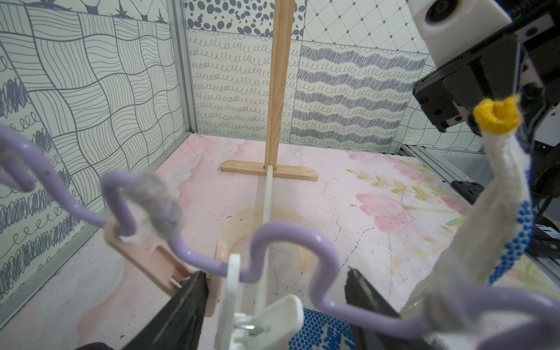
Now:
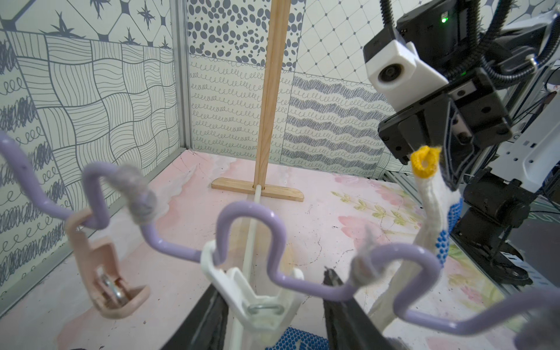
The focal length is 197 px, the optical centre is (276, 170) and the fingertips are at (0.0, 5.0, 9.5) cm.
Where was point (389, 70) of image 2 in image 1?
[441, 5]
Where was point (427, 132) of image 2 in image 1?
[487, 84]
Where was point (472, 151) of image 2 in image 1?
[542, 106]
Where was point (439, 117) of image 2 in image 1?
[502, 64]
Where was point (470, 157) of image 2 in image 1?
[541, 114]
